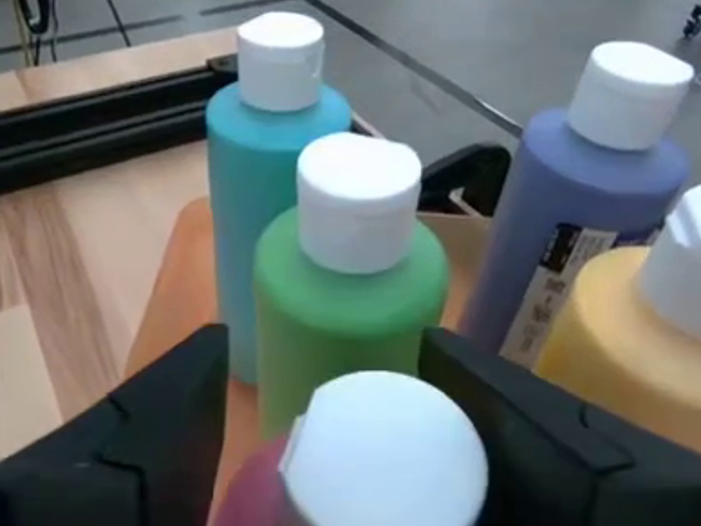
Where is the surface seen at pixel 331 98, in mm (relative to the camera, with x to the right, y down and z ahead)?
(-7, -57, 203)

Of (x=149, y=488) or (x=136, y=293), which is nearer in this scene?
(x=149, y=488)

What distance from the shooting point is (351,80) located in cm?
235.9

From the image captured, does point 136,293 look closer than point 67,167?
Yes

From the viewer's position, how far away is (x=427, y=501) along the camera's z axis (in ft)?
0.253

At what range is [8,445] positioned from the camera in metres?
0.243

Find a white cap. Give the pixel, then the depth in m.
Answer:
[380,454], 0.081 m

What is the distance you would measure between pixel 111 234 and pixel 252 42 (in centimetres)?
21.4

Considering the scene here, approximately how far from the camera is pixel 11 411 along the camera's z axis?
0.255 m

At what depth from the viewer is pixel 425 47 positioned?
2627mm

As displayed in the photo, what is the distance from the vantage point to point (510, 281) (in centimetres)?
22.5

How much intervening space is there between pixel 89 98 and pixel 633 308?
1.346ft

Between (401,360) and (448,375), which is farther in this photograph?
(401,360)

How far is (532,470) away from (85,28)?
2.957 m

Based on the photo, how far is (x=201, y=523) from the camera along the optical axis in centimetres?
8.4

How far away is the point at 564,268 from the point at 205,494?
157mm

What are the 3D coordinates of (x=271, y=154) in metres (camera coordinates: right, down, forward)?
(-0.025, -0.035, 0.186)

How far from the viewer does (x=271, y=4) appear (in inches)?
113.34
